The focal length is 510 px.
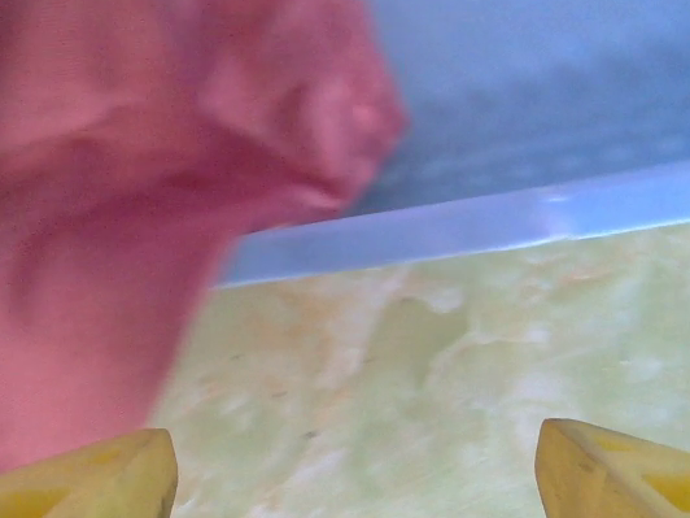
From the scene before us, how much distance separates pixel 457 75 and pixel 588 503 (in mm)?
148

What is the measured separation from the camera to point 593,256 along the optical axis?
169 mm

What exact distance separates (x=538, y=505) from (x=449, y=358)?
0.057 m

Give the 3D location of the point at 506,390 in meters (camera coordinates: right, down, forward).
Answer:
(0.056, 0.045, 0.174)

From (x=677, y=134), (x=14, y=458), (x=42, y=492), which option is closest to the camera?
(x=42, y=492)

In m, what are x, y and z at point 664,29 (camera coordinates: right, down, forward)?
(0.107, -0.077, 0.165)

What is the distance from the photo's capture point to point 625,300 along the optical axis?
166mm

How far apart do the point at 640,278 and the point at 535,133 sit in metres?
0.060

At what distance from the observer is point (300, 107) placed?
0.569 ft

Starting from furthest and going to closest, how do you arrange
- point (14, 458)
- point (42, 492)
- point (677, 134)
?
1. point (14, 458)
2. point (677, 134)
3. point (42, 492)

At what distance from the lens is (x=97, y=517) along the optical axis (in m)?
0.068

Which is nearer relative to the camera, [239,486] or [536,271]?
[536,271]

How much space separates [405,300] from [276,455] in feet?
0.252

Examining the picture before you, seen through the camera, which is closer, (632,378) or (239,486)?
(632,378)

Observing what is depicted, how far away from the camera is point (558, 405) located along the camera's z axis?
17.0cm

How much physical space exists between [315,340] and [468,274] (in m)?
0.061

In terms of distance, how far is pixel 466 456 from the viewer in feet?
0.579

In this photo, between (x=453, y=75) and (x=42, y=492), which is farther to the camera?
(x=453, y=75)

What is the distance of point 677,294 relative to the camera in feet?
0.533

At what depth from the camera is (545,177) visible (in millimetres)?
173

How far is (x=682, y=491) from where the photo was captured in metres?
0.071

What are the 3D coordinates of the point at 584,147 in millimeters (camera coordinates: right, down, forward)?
(82, -38, 171)

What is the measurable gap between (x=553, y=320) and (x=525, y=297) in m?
0.011
